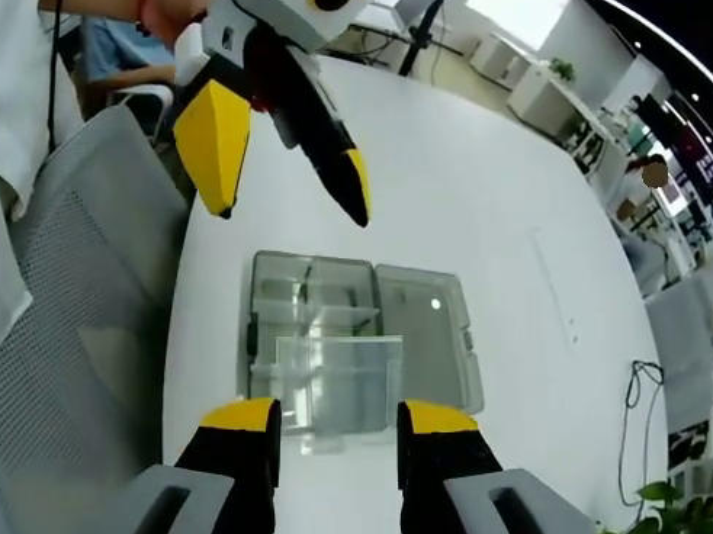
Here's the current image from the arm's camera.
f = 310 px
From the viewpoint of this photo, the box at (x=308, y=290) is 31.7 cm away.
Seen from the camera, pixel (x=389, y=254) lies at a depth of 37.9 cm.
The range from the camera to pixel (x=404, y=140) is 52.7 cm.
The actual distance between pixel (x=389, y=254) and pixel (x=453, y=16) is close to 490.5 cm.
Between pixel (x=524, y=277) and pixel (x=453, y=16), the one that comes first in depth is pixel (x=524, y=277).
